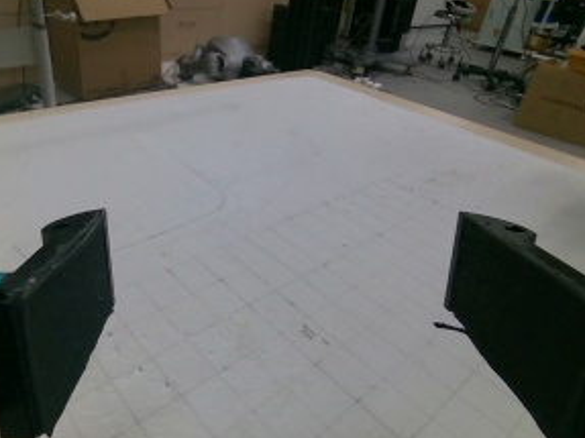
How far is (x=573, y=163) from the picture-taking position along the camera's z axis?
52.9cm

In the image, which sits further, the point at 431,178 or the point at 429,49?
the point at 429,49

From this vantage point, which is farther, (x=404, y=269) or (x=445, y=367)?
(x=404, y=269)

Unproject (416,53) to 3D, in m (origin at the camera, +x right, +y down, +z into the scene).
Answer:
(1.083, -1.461, 4.048)

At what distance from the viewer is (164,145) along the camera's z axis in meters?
0.38

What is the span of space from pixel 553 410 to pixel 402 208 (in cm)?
28.0

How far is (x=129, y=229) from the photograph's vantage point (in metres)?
0.27

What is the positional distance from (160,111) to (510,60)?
4.38 m

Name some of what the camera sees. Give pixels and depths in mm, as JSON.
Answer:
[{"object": "white gridded mat", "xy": [284, 204], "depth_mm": 326}]

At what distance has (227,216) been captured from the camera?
30.2 cm

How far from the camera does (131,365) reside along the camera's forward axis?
18.8 cm

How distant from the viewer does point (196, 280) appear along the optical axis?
0.24 meters

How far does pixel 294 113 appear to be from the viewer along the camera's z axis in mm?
505

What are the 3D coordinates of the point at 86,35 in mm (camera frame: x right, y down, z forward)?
(-1026, -918, 2082)

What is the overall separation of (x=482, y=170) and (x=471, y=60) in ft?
13.39

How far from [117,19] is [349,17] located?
2.18 m

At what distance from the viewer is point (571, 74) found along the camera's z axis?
2.52 m

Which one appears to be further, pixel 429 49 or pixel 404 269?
pixel 429 49
